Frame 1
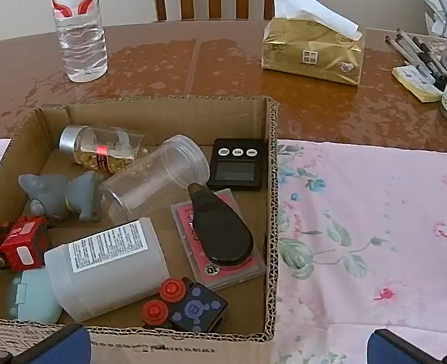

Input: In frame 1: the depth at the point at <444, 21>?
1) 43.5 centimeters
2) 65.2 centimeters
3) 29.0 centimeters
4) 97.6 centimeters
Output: 4) 97.6 centimeters
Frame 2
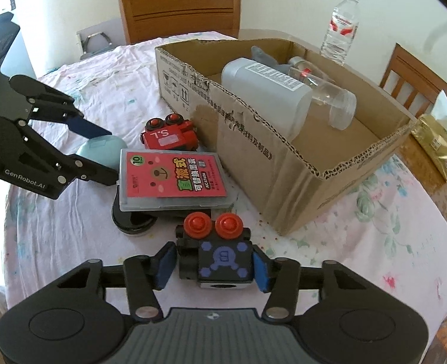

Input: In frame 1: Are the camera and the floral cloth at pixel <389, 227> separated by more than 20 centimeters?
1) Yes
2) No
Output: 1) Yes
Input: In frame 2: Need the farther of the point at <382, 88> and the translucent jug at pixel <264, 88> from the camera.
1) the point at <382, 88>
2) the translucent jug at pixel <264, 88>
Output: 1) the point at <382, 88>
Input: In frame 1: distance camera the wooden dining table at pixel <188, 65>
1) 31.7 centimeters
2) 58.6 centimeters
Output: 2) 58.6 centimeters
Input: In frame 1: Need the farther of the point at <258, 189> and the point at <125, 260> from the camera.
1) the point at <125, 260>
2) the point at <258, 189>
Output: 2) the point at <258, 189>
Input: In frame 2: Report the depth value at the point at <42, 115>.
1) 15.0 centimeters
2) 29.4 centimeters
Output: 1) 15.0 centimeters
